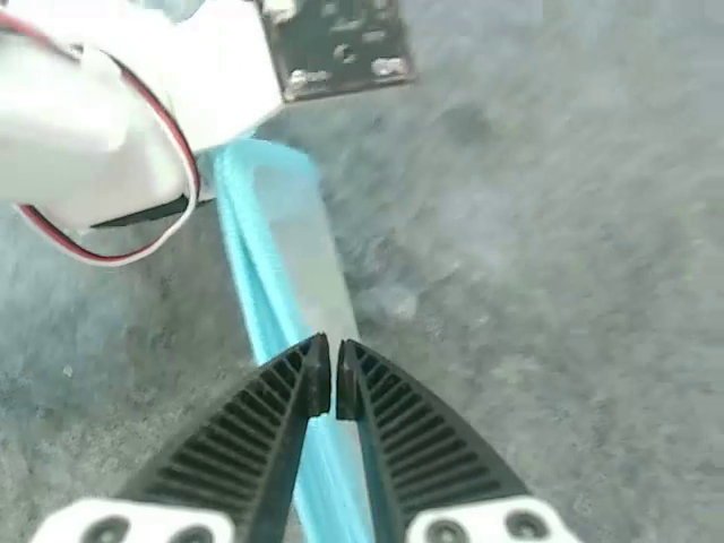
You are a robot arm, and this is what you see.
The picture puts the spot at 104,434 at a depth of 0.248 meters.
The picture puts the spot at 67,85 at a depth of 0.114 meters.
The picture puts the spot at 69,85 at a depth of 0.114 meters.
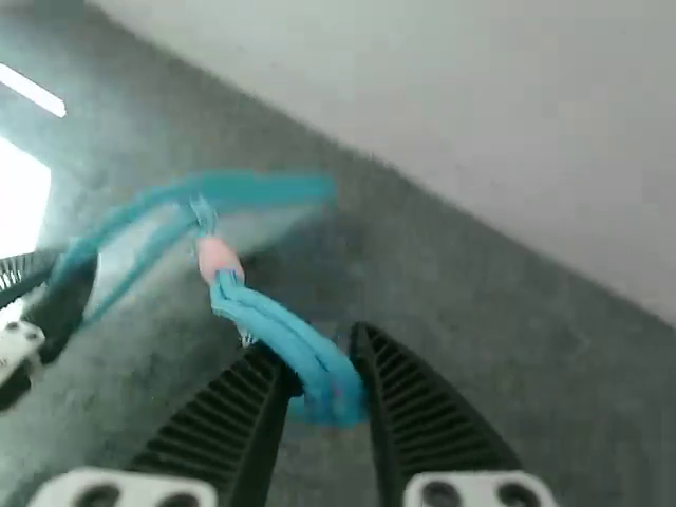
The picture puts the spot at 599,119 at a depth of 0.402 meters.
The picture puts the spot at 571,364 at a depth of 0.449 meters.
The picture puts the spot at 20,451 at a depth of 0.331 meters.
